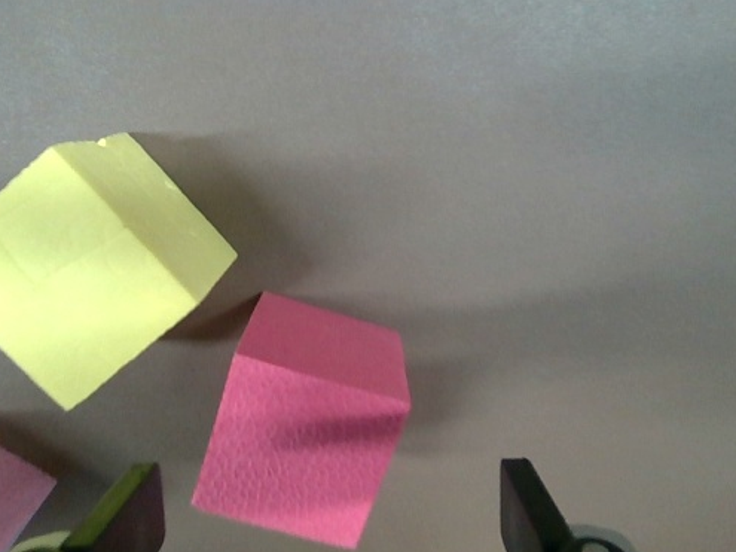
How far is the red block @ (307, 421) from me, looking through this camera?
189 mm
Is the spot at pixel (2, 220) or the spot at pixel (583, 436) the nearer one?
the spot at pixel (2, 220)
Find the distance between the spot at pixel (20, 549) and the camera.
108 mm
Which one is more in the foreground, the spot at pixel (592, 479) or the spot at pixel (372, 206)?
the spot at pixel (372, 206)
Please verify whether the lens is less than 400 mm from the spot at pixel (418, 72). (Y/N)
Y
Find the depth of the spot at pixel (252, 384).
184 mm
